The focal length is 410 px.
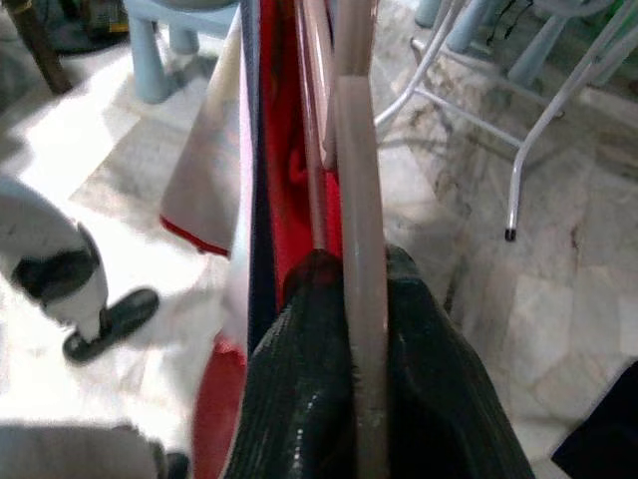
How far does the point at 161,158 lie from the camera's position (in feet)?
3.285

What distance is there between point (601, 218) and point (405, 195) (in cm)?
56.9

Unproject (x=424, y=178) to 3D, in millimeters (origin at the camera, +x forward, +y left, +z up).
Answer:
(1090, -283, 155)

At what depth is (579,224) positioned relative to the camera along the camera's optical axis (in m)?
1.099

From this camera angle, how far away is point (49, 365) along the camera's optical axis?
29.88 inches

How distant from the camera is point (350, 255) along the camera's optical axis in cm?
6.2

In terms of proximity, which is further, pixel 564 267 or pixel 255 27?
pixel 564 267

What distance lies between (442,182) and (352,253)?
3.578 ft

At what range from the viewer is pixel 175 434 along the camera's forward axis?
29.14 inches

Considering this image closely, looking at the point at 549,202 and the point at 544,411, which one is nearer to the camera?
the point at 544,411

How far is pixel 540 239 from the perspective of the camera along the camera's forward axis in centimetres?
105.6

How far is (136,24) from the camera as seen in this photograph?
0.919 meters

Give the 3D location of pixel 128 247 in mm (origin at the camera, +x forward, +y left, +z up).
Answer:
(891, 422, -27)

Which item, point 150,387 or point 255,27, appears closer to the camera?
point 255,27

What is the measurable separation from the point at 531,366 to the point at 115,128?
1149 millimetres

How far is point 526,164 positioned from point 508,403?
2.221 ft

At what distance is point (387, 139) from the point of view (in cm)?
113.5
